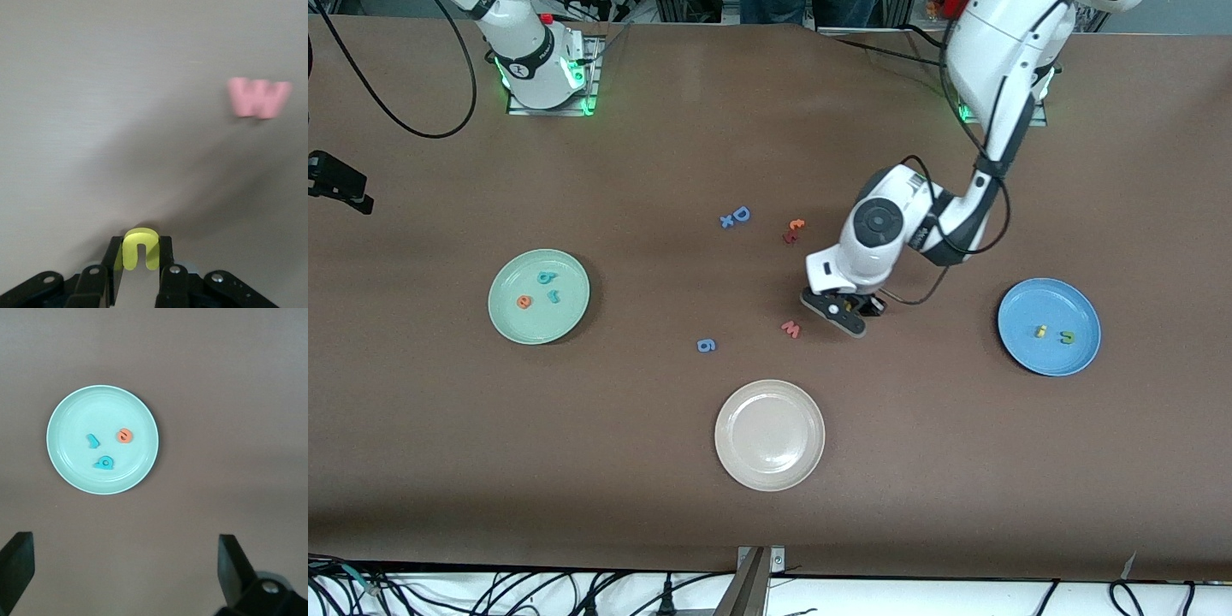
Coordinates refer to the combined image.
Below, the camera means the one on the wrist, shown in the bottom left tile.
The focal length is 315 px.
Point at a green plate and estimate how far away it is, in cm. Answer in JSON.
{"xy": [66, 450], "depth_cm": 57.9}
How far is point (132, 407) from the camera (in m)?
0.56
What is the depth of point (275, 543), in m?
0.61
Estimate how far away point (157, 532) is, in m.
0.61
